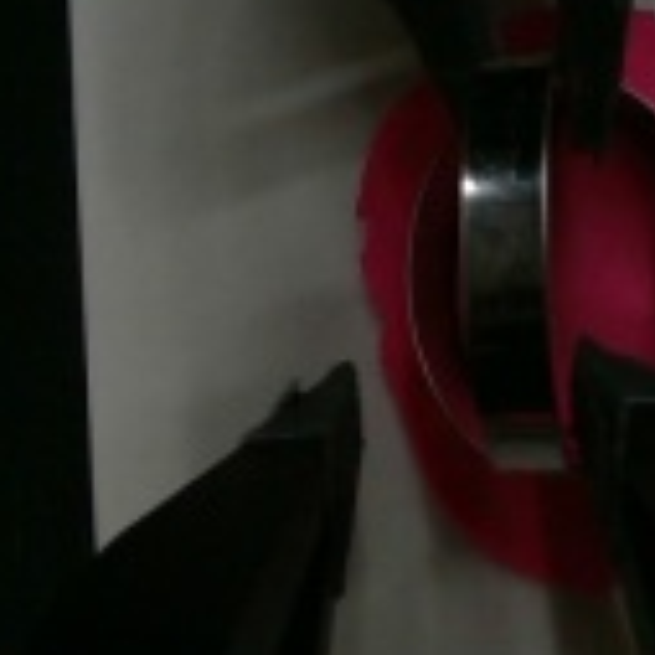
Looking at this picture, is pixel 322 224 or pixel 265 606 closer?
pixel 265 606

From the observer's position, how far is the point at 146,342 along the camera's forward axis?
20.2 centimetres

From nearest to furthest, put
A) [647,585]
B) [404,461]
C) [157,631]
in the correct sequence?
[157,631], [647,585], [404,461]

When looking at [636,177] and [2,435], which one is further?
[2,435]

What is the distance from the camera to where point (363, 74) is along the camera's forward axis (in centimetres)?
18.6

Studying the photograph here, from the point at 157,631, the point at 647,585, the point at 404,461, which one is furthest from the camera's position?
the point at 404,461

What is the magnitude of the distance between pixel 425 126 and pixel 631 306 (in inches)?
2.13

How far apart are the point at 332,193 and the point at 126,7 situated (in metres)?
0.070

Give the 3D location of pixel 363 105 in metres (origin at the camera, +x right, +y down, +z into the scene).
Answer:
(0.009, -0.038, 0.186)

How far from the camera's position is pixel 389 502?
0.175 meters

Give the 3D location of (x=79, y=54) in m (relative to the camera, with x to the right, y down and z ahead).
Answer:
(-0.064, -0.053, 0.217)

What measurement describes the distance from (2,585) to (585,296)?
0.153m

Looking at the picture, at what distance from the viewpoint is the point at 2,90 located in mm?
226

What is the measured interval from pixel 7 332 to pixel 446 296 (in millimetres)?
120

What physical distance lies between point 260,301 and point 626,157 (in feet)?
0.283

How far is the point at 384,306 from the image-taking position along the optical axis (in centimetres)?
17.5

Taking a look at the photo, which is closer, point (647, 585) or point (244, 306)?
point (647, 585)

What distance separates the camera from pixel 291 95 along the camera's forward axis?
0.193 metres

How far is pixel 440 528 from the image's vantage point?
170 mm

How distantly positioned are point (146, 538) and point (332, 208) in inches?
4.02

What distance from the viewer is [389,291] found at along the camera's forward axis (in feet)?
0.572

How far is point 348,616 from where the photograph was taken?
17.6 cm

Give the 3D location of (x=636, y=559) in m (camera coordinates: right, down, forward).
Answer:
(0.047, 0.026, 0.118)
